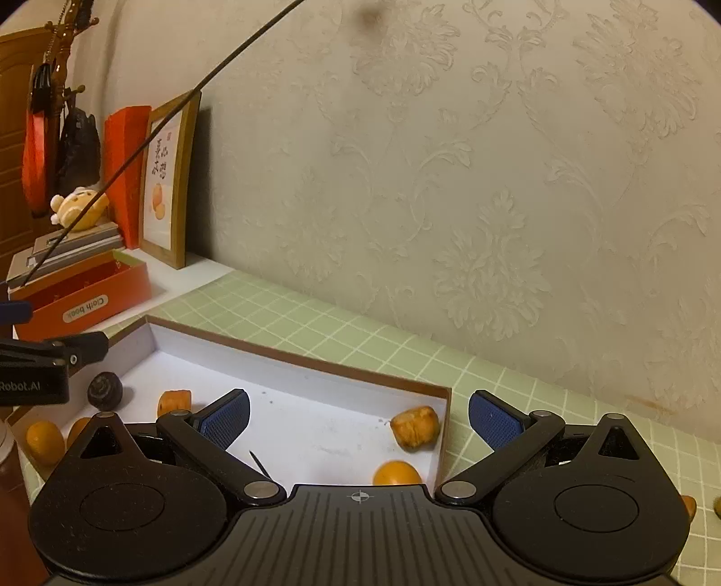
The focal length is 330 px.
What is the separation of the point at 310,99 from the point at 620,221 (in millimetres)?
409

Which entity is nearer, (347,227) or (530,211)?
(530,211)

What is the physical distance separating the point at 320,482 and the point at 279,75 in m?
0.52

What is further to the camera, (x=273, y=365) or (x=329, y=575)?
(x=273, y=365)

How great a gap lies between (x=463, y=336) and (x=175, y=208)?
544 millimetres

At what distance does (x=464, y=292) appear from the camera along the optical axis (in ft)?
1.23

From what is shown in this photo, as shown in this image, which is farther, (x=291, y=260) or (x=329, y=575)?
(x=291, y=260)

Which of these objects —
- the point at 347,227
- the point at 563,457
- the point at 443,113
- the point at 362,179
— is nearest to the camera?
the point at 563,457

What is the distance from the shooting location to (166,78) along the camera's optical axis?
1.875ft

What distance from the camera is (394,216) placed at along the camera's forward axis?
0.39 metres

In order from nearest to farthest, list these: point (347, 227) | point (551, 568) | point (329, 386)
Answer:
point (551, 568)
point (329, 386)
point (347, 227)

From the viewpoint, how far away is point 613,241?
0.26 meters

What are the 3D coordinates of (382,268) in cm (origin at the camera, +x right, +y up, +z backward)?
(2.9, 5.5, -43.1)

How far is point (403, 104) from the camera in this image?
331mm

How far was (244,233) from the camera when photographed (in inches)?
22.32

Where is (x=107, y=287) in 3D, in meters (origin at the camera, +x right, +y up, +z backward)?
(-0.369, 0.035, -0.391)

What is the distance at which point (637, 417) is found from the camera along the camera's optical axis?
0.26 meters

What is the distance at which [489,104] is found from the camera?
0.916 ft

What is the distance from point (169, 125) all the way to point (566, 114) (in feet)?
2.25

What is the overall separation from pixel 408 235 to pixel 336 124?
176mm

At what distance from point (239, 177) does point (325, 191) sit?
201 millimetres

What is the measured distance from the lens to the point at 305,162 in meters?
0.44

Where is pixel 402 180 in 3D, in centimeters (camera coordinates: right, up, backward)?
(4.9, 15.3, -37.0)
